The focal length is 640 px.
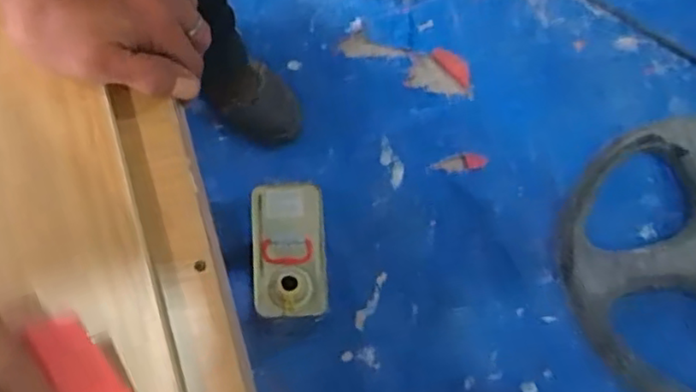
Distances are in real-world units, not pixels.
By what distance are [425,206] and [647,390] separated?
1.373 ft

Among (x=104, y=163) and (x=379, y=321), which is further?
(x=379, y=321)

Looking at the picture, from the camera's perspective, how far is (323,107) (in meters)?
1.119

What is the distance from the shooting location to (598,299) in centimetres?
103.1

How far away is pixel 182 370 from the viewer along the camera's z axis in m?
0.349

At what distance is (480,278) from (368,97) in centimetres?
35.8

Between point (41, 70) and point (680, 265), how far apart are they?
910mm

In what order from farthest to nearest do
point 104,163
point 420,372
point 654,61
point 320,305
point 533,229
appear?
point 654,61 → point 533,229 → point 420,372 → point 320,305 → point 104,163

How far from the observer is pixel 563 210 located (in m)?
1.108

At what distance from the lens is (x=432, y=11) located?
3.923 ft

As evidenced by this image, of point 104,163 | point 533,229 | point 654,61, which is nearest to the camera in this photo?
point 104,163

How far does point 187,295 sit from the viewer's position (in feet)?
1.198

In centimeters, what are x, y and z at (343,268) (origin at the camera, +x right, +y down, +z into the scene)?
(-1.2, 11.5, 101.8)

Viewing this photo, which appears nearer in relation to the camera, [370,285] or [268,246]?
[268,246]

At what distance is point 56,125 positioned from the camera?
36.9 cm

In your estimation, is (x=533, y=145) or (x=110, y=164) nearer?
(x=110, y=164)

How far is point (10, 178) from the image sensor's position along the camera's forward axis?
1.162 feet

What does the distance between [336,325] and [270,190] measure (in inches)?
11.27

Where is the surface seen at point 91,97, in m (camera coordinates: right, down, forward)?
(-0.159, -0.061, 0.378)

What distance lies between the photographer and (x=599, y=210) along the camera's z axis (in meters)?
1.151

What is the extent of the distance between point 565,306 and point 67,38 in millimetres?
884

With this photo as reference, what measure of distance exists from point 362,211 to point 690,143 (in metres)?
0.529

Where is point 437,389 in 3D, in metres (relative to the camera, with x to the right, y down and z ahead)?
(0.130, 0.293, 0.982)
